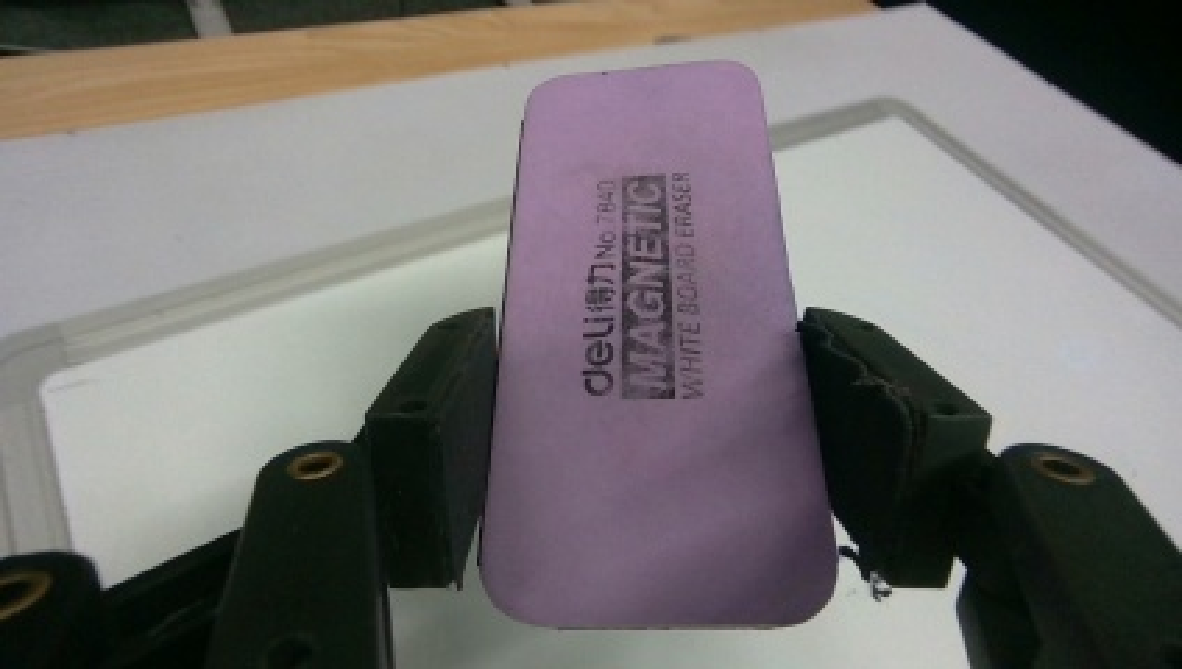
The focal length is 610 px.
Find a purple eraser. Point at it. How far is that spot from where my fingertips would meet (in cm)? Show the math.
Where the fingertips would meet: at (642, 375), depth ≈ 11.4 cm
Purple eraser: at (659, 525), depth ≈ 8.6 cm
Forward = object depth - fingertip depth = 8.6 - 11.4 = -2.8 cm
Right of the fingertips ≈ 0.0 cm
Down from the fingertips ≈ 2.0 cm
Straight-line distance = sqrt(forward^2 + right^2 + down^2) = sqrt((-2.8)^2 + 0.0^2 + 2.0^2) = 3.4 cm
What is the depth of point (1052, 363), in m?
0.258
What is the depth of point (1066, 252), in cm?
31.2
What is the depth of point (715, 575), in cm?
8.3
